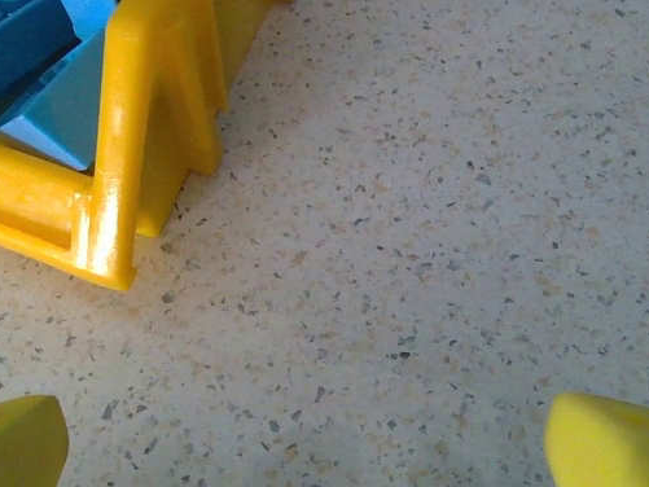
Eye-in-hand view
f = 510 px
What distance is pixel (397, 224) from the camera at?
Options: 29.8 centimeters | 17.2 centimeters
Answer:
17.2 centimeters
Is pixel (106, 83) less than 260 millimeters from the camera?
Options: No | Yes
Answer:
Yes
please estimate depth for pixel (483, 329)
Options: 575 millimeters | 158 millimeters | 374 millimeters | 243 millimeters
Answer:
158 millimeters
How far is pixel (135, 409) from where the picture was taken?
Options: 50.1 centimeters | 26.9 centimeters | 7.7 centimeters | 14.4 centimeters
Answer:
14.4 centimeters
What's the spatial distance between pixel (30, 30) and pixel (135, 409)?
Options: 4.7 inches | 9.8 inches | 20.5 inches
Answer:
4.7 inches
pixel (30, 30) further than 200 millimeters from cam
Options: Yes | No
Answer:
No
